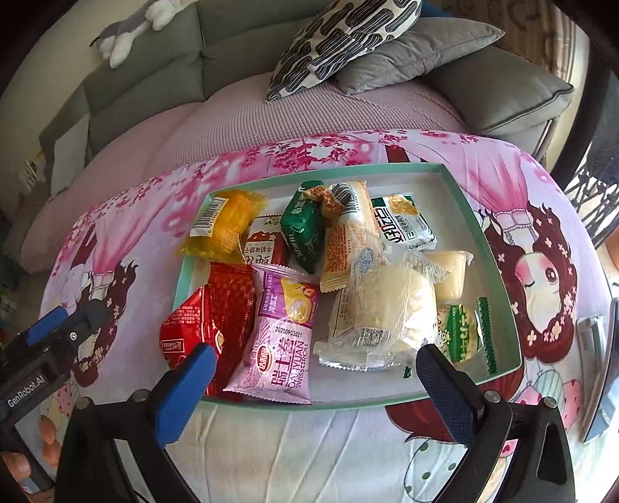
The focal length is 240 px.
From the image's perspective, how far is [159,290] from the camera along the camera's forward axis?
0.25m

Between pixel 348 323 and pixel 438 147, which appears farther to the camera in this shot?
pixel 438 147

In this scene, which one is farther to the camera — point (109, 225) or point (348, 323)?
point (109, 225)

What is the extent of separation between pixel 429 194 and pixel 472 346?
0.588 ft

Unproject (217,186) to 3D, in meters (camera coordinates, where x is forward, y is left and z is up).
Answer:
(0.327, 0.133, 0.098)

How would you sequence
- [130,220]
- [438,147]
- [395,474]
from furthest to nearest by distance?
[130,220]
[438,147]
[395,474]

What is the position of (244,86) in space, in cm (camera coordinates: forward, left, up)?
(60.8, 20.4, 52.2)

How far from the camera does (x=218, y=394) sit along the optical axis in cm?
16.1

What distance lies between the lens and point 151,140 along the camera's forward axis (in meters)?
0.60

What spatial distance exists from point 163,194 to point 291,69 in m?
0.35

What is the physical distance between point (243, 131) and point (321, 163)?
21.3cm

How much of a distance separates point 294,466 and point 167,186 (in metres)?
0.43

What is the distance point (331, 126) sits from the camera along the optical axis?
0.38 meters

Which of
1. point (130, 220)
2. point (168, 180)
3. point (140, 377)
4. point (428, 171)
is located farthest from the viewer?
point (168, 180)

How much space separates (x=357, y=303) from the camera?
0.14 m

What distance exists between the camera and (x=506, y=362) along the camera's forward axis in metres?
0.13

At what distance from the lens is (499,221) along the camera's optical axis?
0.22 metres

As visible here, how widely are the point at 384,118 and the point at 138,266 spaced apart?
461 millimetres

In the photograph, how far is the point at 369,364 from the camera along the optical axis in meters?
0.14

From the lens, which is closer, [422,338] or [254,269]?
[422,338]

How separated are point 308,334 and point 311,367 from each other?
0.110ft

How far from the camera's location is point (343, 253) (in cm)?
17.8

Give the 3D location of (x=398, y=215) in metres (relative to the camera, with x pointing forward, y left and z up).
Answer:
(0.211, -0.082, 0.034)
